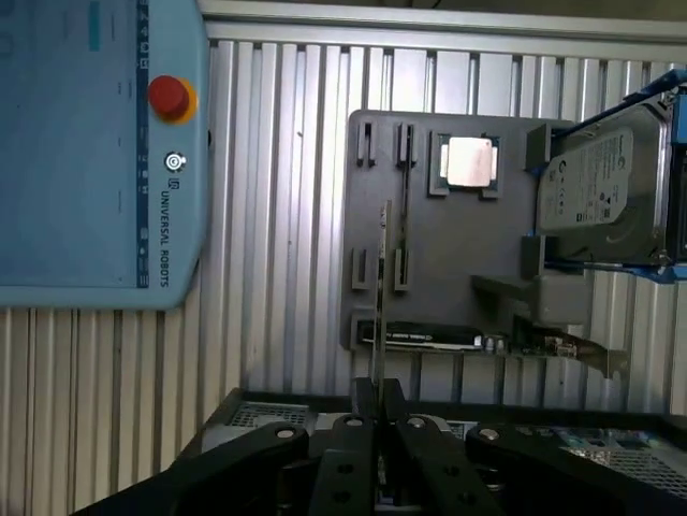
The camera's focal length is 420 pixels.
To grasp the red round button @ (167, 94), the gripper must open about 30 mm.
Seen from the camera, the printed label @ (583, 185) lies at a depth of 305 mm.
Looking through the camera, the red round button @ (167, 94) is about 322 mm away.
